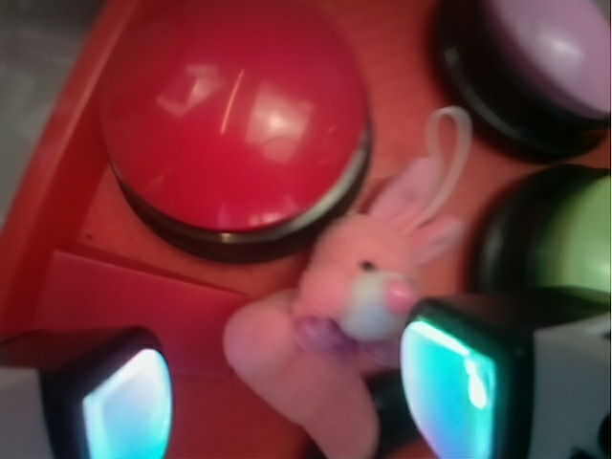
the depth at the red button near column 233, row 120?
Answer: roughly 7.7 centimeters
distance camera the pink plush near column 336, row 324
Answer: roughly 7.1 centimeters
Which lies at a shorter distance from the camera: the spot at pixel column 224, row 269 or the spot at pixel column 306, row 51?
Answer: the spot at pixel column 306, row 51
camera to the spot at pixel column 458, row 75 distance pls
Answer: roughly 10.3 centimeters
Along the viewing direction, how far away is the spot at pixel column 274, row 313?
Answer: roughly 6.9 centimeters
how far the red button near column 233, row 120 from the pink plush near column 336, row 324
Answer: roughly 5.4 centimeters
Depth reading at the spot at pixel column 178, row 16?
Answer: roughly 8.2 centimeters
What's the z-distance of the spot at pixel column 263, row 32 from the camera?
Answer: roughly 8.0 centimeters
